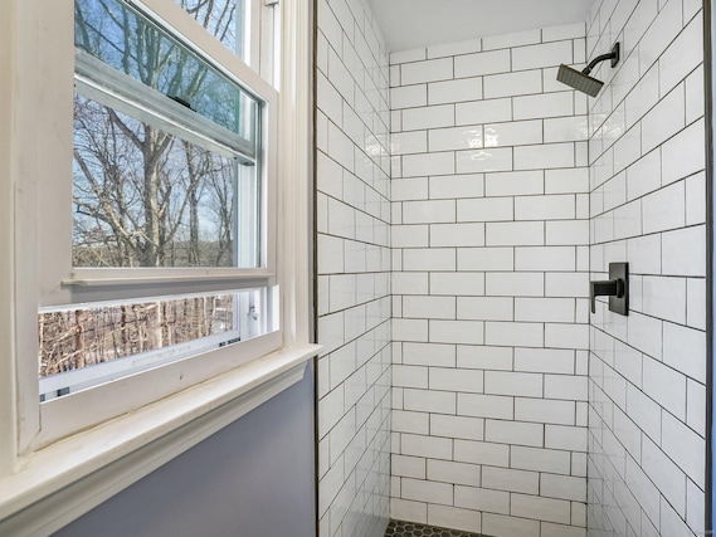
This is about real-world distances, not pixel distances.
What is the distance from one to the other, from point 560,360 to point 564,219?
612 millimetres

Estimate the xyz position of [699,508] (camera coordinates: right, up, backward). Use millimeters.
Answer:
(718, -507, -824)

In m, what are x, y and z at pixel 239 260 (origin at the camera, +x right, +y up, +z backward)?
(-0.26, 0.02, -0.83)

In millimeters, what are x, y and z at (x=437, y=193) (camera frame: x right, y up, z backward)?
(371, 355, -1812)

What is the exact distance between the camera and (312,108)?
1035mm

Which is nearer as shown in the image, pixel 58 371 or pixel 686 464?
pixel 58 371

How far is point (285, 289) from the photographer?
935 mm

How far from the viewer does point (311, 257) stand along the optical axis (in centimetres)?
102

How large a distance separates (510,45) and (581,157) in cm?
59

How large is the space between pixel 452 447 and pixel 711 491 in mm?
1125

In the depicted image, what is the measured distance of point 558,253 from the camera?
1.69 meters

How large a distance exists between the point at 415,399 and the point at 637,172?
1.27m

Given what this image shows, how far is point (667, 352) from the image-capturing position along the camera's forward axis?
0.96 metres

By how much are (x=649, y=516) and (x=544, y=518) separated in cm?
79

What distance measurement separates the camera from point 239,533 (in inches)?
28.3

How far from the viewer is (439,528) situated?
5.90 feet

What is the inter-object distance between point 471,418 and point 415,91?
1.56 meters

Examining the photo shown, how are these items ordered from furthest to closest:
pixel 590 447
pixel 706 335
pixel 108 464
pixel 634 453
pixel 590 447
pixel 634 453
pixel 706 335
pixel 108 464

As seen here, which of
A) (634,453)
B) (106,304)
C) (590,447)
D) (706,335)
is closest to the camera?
(106,304)

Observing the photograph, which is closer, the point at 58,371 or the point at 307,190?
the point at 58,371

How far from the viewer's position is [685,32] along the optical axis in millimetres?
872

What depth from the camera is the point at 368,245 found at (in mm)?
1509

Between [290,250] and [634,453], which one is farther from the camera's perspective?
[634,453]
